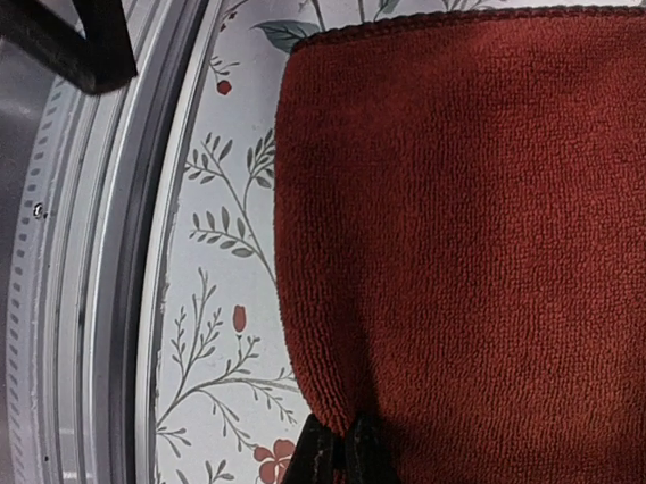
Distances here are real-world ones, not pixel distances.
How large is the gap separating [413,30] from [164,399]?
0.155m

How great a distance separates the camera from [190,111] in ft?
0.480

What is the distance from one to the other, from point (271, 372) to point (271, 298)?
0.90 inches

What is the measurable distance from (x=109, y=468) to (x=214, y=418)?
0.099m

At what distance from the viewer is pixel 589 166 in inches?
3.03

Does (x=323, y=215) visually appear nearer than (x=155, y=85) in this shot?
Yes

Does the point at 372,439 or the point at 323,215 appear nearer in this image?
the point at 372,439

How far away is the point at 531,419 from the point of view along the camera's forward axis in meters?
0.075

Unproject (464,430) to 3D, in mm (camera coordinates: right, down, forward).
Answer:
(33, 45, 81)

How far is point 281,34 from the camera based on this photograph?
132 millimetres

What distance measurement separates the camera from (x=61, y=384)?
16.8 cm

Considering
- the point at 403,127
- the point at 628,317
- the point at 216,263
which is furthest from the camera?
the point at 216,263

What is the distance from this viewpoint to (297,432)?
0.107m

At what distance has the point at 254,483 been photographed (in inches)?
4.38

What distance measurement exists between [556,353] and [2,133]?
43.5 centimetres

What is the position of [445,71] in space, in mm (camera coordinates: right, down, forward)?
(33, -46, 94)

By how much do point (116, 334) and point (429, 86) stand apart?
17.0 centimetres

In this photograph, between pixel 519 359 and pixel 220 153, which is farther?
pixel 220 153

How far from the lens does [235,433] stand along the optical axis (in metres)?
0.117

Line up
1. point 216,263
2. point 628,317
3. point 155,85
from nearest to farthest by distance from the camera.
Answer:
point 628,317
point 216,263
point 155,85

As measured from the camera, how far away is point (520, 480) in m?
0.074

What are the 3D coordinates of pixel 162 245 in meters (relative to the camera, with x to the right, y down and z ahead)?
(-0.063, 0.002, 0.143)

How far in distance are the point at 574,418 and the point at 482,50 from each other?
97 millimetres
